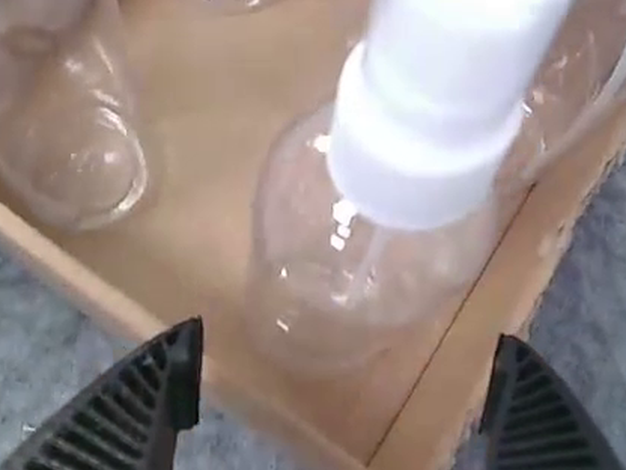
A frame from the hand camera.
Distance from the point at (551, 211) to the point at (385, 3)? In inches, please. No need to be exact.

They're about 5 inches apart.

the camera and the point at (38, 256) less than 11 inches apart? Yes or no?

yes

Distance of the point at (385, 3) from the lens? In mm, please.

Roughly 77 millimetres from the viewpoint.

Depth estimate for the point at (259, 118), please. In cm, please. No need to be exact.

Around 22 centimetres.

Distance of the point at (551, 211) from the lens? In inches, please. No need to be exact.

The point at (551, 211) sits about 7 inches away.

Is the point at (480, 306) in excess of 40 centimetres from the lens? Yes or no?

no

